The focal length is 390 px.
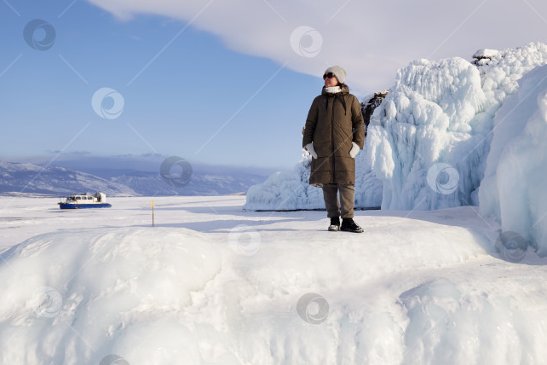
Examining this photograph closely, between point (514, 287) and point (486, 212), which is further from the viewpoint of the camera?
point (486, 212)

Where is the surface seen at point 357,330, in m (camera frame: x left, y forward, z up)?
(-0.64, 2.88, -1.12)

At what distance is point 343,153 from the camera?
4.73m

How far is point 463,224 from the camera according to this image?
17.2 feet

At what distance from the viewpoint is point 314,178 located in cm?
482

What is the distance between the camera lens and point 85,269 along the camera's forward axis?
3.20 meters

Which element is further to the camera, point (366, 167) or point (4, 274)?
point (366, 167)

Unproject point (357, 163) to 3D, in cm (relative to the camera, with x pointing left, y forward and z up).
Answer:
(-446, 2020, 102)

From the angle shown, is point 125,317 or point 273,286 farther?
point 273,286

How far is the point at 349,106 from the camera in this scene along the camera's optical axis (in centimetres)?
480

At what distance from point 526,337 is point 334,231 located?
2.38 meters

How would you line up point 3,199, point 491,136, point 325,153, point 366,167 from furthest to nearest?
1. point 3,199
2. point 366,167
3. point 491,136
4. point 325,153

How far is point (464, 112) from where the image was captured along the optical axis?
533 inches

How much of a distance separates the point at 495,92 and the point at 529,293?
12857mm

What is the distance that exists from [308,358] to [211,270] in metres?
1.17

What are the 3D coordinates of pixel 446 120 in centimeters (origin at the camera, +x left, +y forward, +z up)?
(-612, 1339, 219)

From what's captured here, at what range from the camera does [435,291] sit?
3.11m

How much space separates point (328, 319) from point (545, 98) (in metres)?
4.14

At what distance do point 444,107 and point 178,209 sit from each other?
2063 centimetres

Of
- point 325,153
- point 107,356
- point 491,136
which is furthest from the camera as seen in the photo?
point 491,136

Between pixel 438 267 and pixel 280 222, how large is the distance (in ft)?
11.3

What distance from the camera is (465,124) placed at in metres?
13.6

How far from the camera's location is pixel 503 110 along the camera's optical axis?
6772mm
